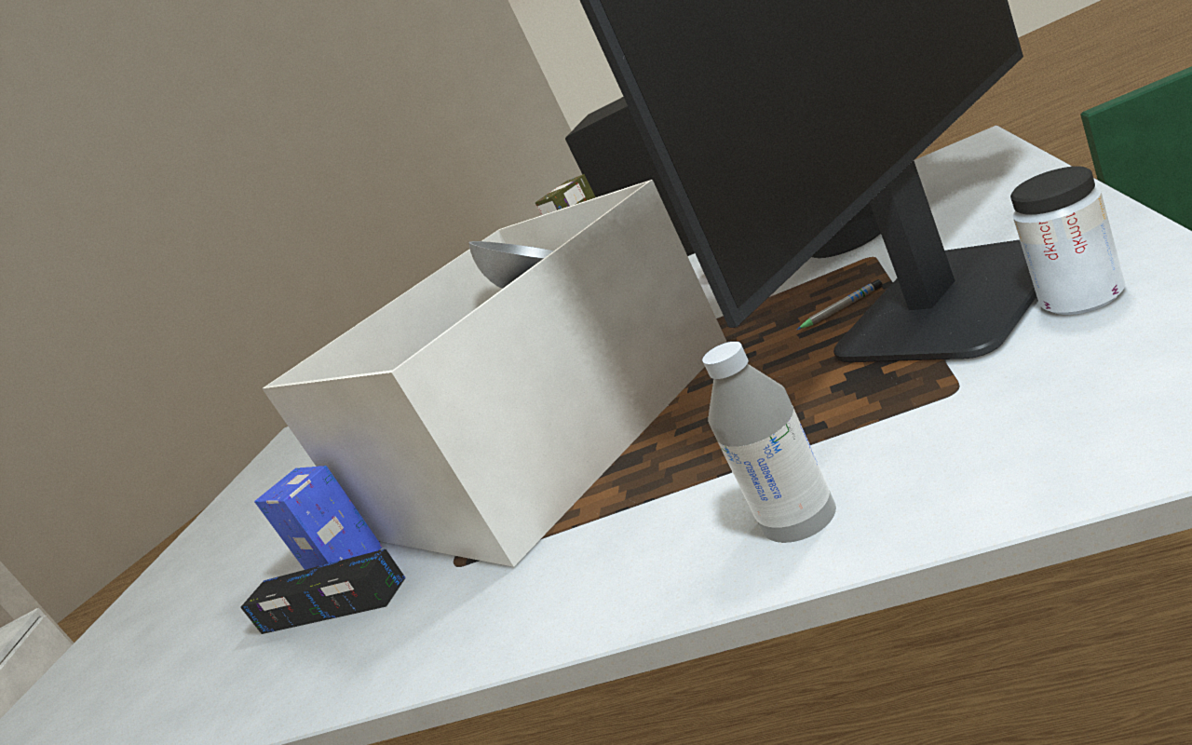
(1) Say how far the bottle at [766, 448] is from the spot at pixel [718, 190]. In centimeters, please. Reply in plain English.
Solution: 19.4cm
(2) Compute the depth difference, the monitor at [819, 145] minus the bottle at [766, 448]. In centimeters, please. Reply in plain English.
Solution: Approximately 10.2cm.
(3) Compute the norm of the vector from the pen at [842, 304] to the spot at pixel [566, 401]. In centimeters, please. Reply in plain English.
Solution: Roughly 34.3cm.
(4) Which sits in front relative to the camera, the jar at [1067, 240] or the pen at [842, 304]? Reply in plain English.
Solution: The nearer one is the jar.
